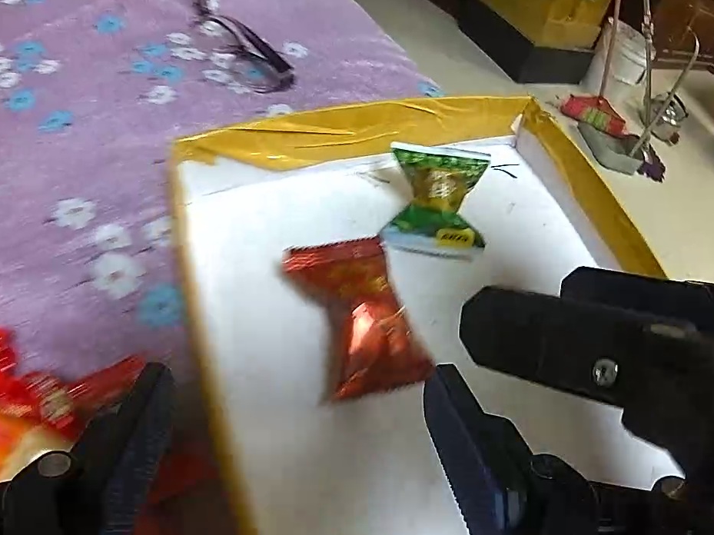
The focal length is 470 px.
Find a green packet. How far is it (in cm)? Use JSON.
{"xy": [441, 176], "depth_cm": 22.7}
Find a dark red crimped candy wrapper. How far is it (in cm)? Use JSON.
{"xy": [381, 353], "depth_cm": 18.6}
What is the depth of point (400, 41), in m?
1.878
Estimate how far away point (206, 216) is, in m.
0.244
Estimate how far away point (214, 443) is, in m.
0.183
